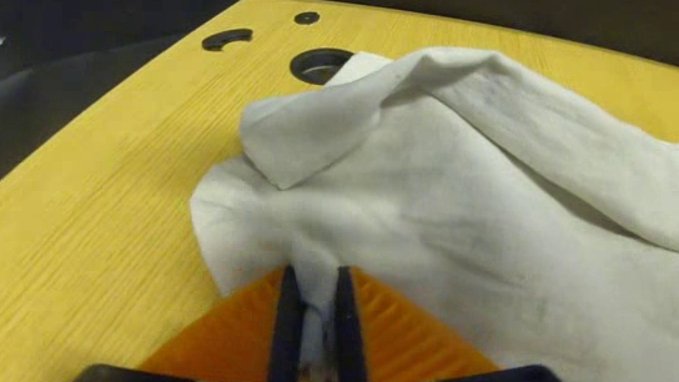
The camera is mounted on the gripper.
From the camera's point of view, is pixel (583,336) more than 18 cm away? Nope
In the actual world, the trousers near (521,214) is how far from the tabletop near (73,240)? 20.0 cm
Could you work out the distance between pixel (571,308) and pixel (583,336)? 1.4 cm
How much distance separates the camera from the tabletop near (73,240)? 16.2 cm
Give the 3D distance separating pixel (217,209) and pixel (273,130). 4.7 cm
